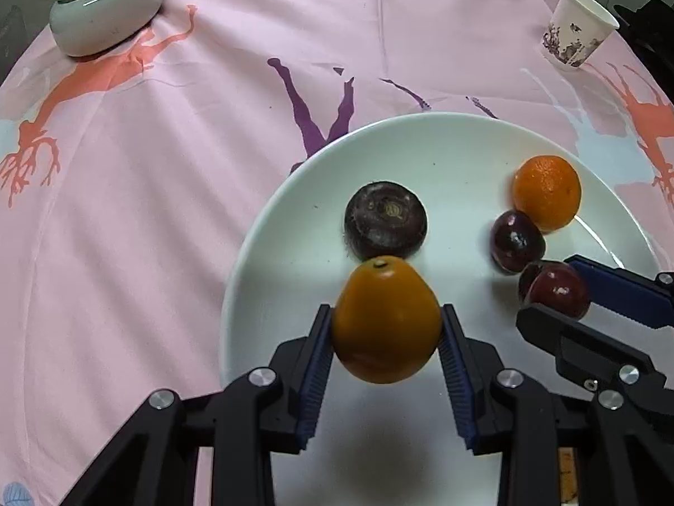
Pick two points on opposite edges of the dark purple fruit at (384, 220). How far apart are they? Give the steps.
True size ≈ 4.0 cm
Opposite edges: (344, 224), (426, 216)
Apparent size = √((426 - 344)² + (224 - 216)²) = 82 px
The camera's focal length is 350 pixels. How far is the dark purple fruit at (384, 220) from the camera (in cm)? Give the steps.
Depth = focal length × true size / apparent size = 350 × 4.0 / 82 = 17.1 cm
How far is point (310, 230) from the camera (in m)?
0.160
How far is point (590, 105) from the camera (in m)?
0.290
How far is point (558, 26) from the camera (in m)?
0.285
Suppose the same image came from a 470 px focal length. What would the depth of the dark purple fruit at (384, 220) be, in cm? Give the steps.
Depth = focal length × true size / apparent size = 470 × 4.0 / 82 = 22.9 cm
